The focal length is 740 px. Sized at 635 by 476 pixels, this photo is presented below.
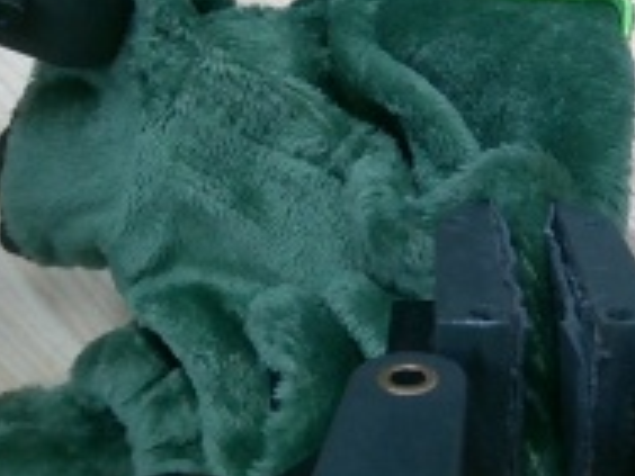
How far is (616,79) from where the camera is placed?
11.5 cm

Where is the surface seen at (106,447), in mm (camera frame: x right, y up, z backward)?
(-48, -49, -185)

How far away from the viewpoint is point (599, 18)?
0.13 meters

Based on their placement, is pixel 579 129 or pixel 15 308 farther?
pixel 15 308

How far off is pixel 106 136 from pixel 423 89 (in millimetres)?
81

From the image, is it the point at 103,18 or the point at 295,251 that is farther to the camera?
the point at 103,18

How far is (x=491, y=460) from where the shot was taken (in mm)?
76

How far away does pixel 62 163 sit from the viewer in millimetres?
177

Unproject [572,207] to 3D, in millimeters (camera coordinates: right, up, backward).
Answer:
(35, 4, -97)

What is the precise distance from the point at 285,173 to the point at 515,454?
76 millimetres

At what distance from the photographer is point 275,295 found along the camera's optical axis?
0.416 feet

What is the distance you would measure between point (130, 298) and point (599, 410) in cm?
11.1

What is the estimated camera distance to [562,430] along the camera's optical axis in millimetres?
84

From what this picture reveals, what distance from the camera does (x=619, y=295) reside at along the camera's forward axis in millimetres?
76

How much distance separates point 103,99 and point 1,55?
0.18 m

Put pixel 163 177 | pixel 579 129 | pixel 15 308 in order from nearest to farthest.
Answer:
pixel 579 129 < pixel 163 177 < pixel 15 308

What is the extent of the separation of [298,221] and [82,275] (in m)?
0.13

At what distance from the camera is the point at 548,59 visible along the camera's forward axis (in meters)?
0.12

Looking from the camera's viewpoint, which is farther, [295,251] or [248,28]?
[248,28]

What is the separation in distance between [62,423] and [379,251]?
11.7 centimetres

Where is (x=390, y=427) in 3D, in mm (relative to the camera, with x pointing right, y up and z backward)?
(7, -16, -65)

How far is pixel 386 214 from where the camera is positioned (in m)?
0.11

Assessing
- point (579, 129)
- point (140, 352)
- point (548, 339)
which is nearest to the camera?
point (548, 339)
